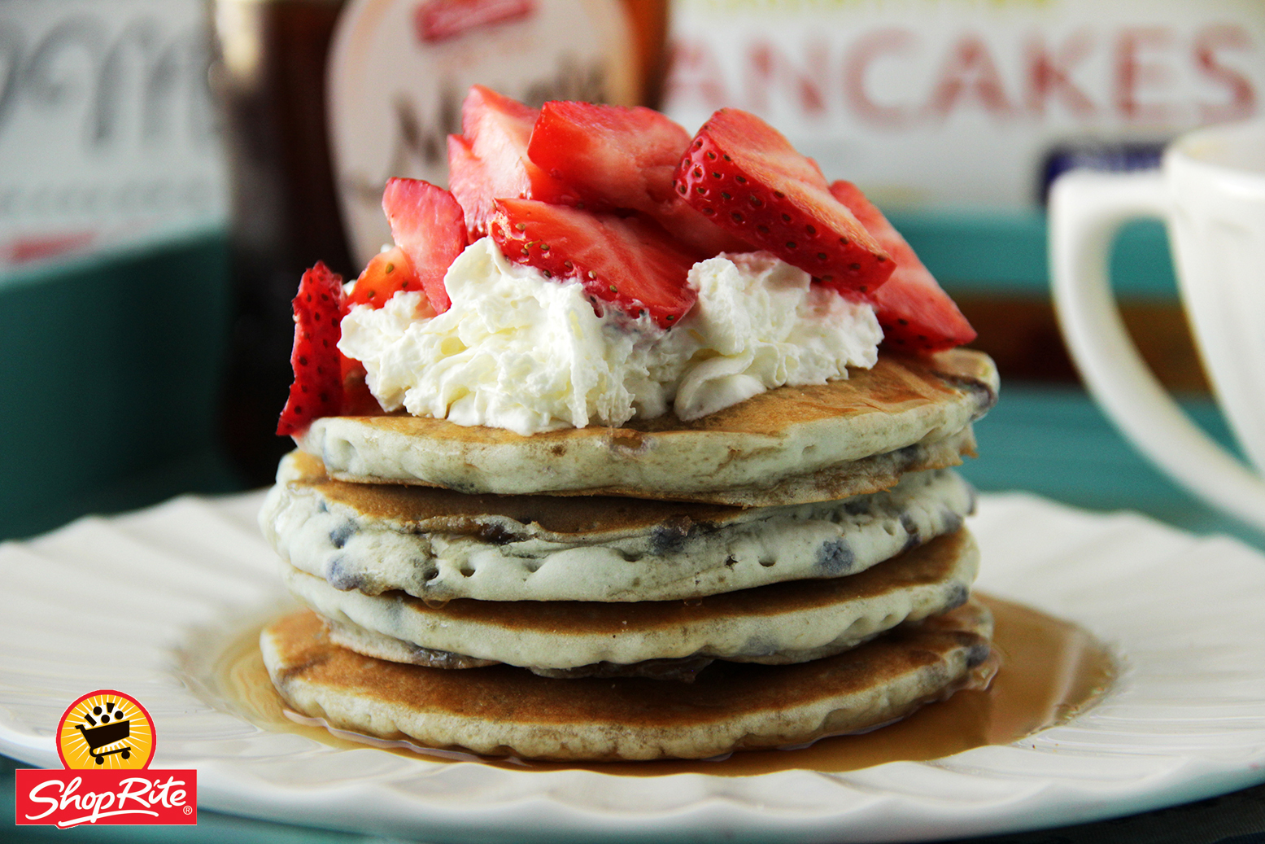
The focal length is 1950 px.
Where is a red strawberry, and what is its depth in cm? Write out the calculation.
Pixel: (624, 168)
Edge pixels: (540, 109), (750, 251)
Apparent span = √((750 - 540)² + (251 - 109)²) = 254 px
Real span ≈ 3.7 cm
Depth = focal length · real span / apparent span = 1950 · 3.7 / 254 = 28.4 cm
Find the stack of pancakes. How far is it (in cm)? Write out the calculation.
Pixel: (635, 572)
Edge pixels: (266, 633), (969, 536)
Apparent span = √((969 - 266)² + (633 - 536)²) = 710 px
Real span ≈ 9.9 cm
Depth = focal length · real span / apparent span = 1950 · 9.9 / 710 = 27.2 cm
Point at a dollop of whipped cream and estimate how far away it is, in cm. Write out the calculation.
Pixel: (608, 356)
Edge pixels: (349, 356), (881, 333)
Apparent span = √((881 - 349)² + (356 - 333)²) = 532 px
Real span ≈ 7.5 cm
Depth = focal length · real span / apparent span = 1950 · 7.5 / 532 = 27.5 cm
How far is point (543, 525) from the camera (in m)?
0.27
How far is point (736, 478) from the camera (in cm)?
26.4
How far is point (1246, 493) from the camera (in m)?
0.39
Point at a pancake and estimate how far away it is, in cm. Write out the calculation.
Pixel: (624, 705)
Edge pixels: (290, 705), (973, 680)
Apparent span = √((973 - 290)² + (705 - 680)²) = 683 px
Real span ≈ 9.7 cm
Depth = focal length · real span / apparent span = 1950 · 9.7 / 683 = 27.7 cm
